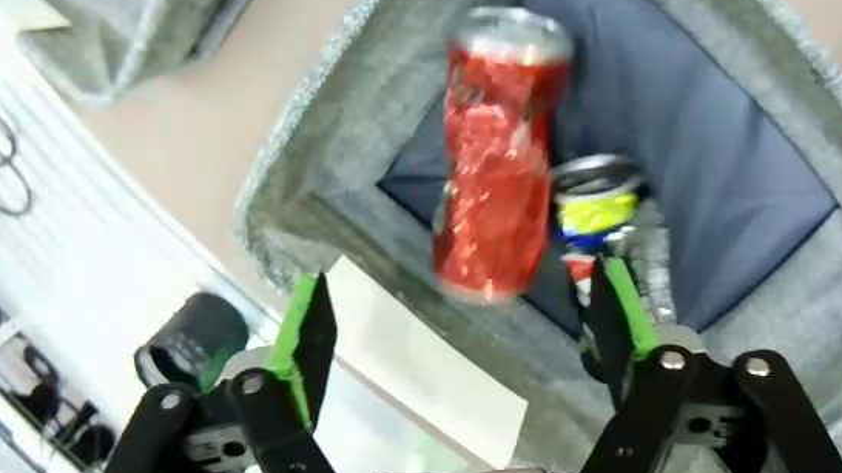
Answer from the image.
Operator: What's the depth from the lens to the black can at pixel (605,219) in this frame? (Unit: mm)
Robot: ~252 mm
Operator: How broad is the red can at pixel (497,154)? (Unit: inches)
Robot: ~1.6 in
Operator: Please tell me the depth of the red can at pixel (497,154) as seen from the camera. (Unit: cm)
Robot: ~21.9 cm
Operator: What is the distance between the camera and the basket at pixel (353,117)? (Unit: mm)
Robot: ~276 mm
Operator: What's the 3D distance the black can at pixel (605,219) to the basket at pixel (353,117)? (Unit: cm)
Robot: ~13.0 cm
